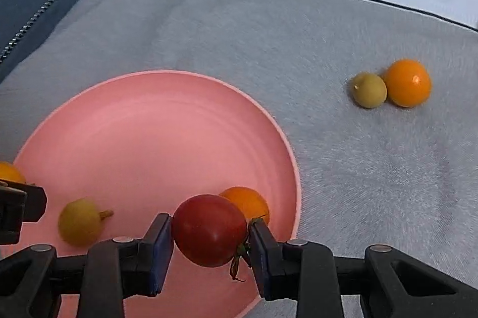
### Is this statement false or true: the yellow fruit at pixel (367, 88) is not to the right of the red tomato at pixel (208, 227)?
false

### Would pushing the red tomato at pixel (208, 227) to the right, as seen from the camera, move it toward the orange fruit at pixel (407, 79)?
yes

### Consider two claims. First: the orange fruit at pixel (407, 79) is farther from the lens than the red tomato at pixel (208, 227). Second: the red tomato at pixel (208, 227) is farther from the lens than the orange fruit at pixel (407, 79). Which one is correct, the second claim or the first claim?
the first claim

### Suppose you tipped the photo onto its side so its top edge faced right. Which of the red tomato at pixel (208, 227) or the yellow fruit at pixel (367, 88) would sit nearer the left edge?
the red tomato

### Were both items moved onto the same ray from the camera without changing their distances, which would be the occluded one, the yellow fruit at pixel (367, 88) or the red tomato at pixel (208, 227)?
the yellow fruit

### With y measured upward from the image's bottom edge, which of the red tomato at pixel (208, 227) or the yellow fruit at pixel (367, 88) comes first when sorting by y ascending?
the red tomato

